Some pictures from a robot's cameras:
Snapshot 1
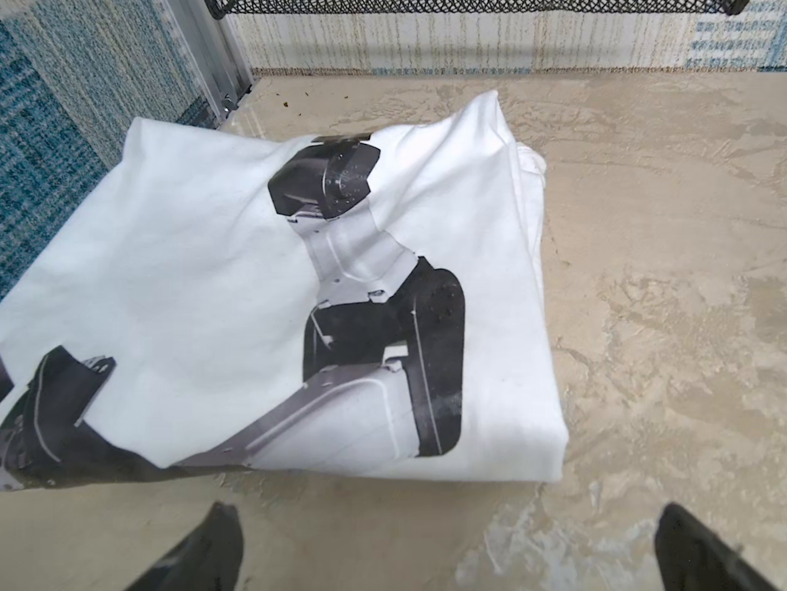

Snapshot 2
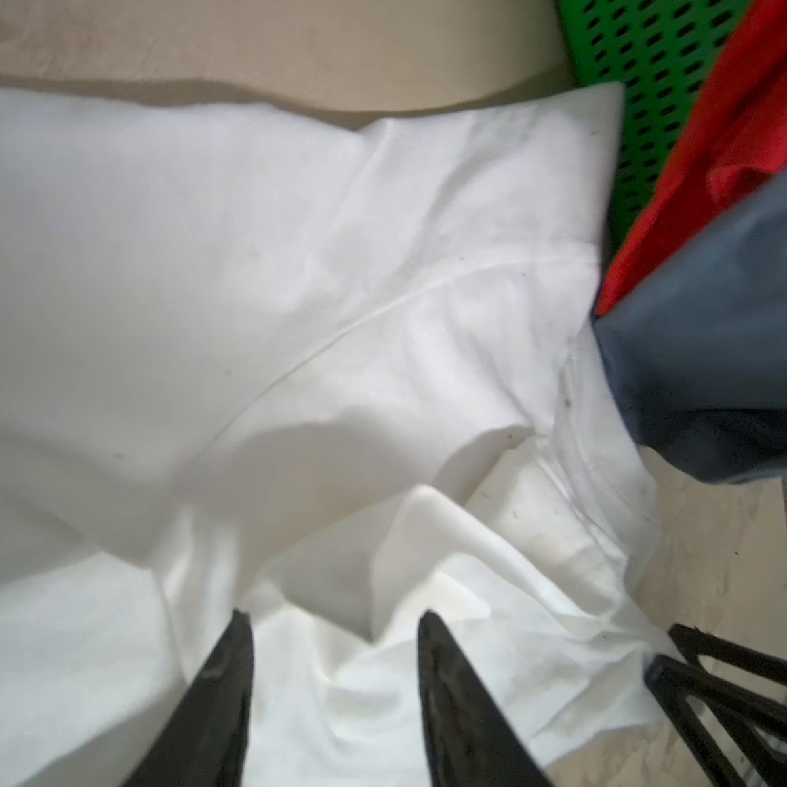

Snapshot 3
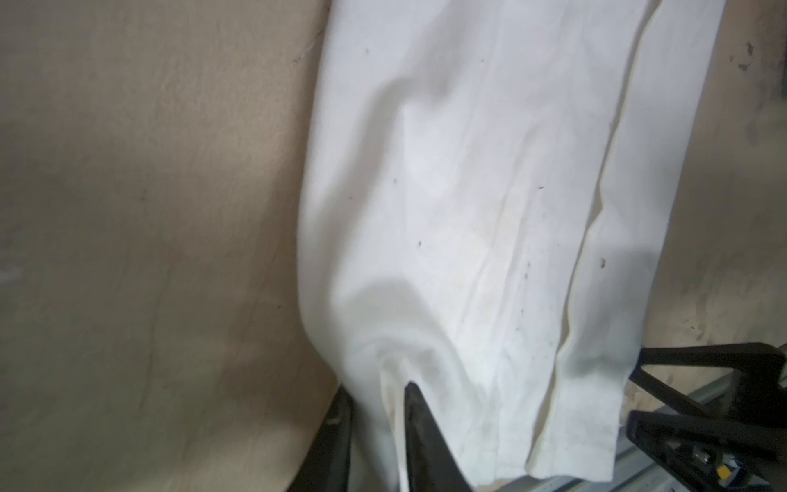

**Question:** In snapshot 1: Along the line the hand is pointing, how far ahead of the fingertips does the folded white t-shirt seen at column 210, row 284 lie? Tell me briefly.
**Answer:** 115 mm from the fingertips.

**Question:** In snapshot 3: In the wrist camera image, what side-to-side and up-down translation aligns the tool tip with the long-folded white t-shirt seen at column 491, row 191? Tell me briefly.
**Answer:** Jog 52 mm to the right and 50 mm up.

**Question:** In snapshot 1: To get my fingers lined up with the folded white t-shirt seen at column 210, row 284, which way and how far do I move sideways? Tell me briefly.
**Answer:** About 108 mm to the left, I think.

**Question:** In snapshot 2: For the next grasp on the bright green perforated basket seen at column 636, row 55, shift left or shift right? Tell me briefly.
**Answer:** Right, as far as I can tell.

